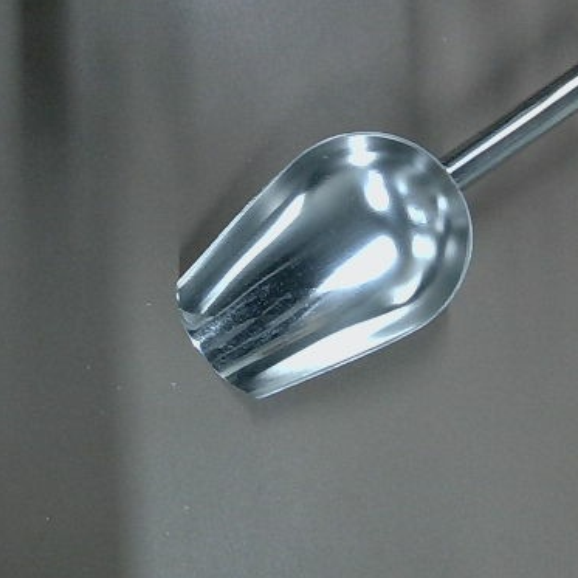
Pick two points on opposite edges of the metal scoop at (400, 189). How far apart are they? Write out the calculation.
Physical size: about 8.1 cm
Opposite edges: (349, 135), (469, 261)
Size in pixels = sqrt((469 - 349)^2 + (261 - 135)^2) = 174 px
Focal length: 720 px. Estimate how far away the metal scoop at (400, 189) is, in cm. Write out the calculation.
Distance from the camera = focal length * physical size / size in pixels = 720 * 8.1 / 174 = 33.5 cm
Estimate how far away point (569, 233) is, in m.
0.379
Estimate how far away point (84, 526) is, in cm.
37.0
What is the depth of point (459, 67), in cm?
37.4
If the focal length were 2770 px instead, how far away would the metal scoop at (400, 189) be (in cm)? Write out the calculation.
Distance from the camera = focal length * physical size / size in pixels = 2770 * 8.1 / 174 = 128.9 cm
